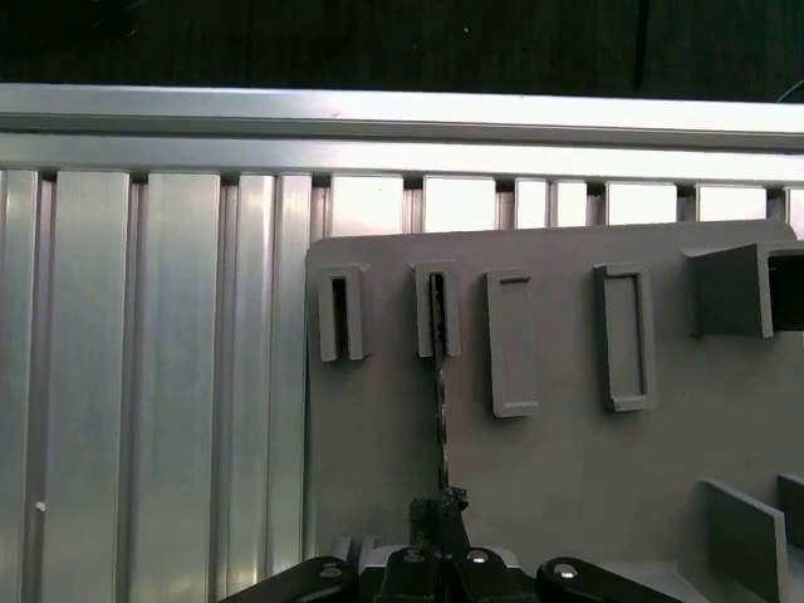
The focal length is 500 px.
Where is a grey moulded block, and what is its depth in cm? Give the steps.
Location: (626, 348)
Edge pixels: (621, 262), (629, 409)
Span in pixels = √((629 - 621)² + (409 - 262)²) = 147 px
True span ≈ 5.8 cm
Distance = focal length × true span / span in pixels = 500 × 5.8 / 147 = 19.7 cm
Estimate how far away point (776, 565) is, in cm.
16.6
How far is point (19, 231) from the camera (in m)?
0.212
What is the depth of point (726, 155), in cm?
21.6
